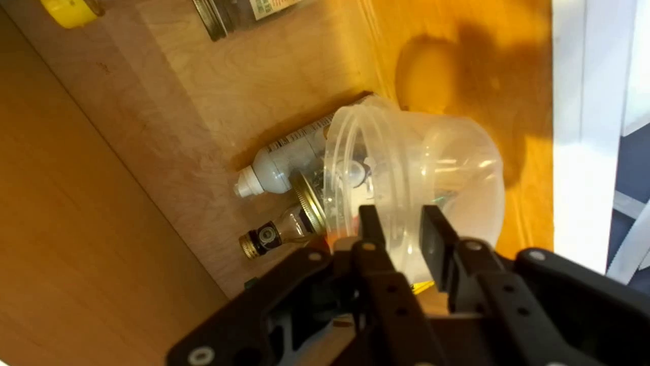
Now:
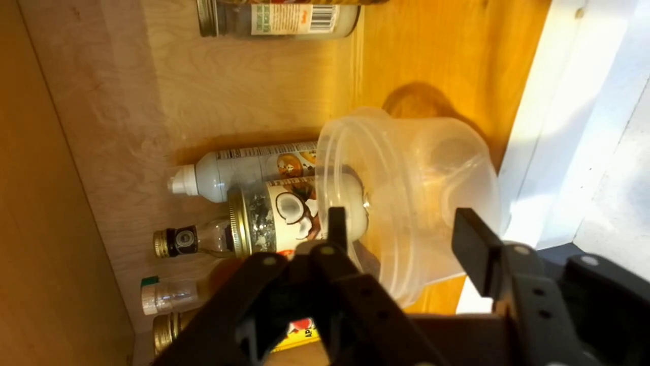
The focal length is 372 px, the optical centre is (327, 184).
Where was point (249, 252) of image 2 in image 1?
[326, 227]
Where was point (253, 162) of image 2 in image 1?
[302, 143]
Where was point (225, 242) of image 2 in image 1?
[303, 226]
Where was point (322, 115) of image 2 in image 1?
[351, 75]
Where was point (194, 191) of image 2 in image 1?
[259, 189]
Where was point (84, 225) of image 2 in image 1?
[179, 251]
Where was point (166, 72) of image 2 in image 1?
[196, 90]
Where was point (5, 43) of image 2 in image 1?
[60, 114]
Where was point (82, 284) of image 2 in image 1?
[196, 302]
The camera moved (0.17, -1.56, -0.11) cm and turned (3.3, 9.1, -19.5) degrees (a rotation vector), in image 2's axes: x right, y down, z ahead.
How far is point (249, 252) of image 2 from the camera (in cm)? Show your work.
Match in image 1: (326, 227)
Lens distortion: small
With the camera's turn undone = (326, 227) rotated by (-3.3, -9.1, 19.5) degrees = (249, 236)
Parallax in y = 236 - 252 = -16 px
Pixels from centre = 236 - 184 = 52 px
Depth = (focal length * move down - pixels from centre * move ahead) / parallax = (372 * (-1.56) - 52 * (-0.11)) / (-16) = (-580.32 - (-5.72)) / (-16) = -574.6 / (-16) = 35.9 cm
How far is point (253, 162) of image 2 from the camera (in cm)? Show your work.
Match in image 1: (302, 143)
Lens distortion: small
With the camera's turn undone = (302, 143) rotated by (-3.3, -9.1, 19.5) degrees = (255, 147)
Parallax in y = 147 - 162 = -15 px
Pixels from centre = 147 - 184 = -37 px
Depth = (focal length * move down - pixels from centre * move ahead) / parallax = (372 * (-1.56) - (-37) * (-0.11)) / (-15) = (-580.32 - 4.07) / (-15) = -584.39 / (-15) = 39.0 cm
